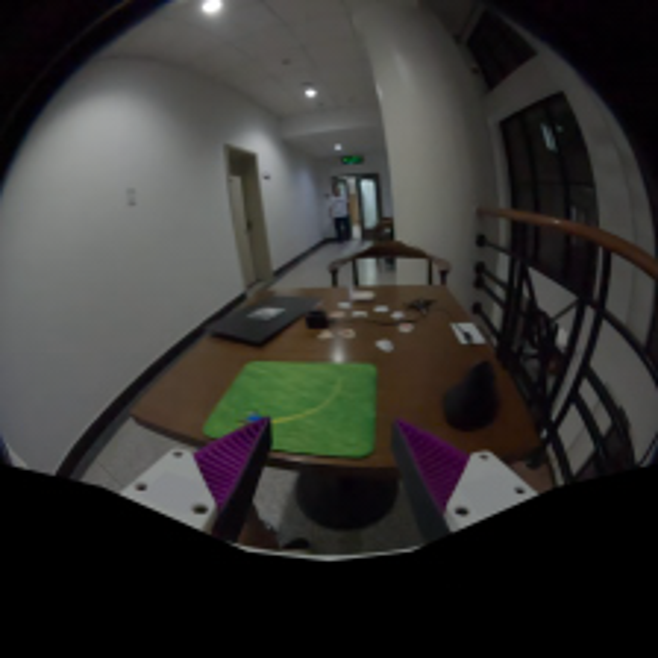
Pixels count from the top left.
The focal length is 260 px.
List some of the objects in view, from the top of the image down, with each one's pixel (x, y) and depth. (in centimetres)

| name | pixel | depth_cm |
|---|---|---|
| wooden chair | [383, 248] | 146.2 |
| small black box | [315, 318] | 62.5 |
| black laptop | [254, 324] | 65.7 |
| white paper piece | [462, 330] | 54.7 |
| black cone-shaped object | [468, 406] | 29.3 |
| green mat | [312, 409] | 37.5 |

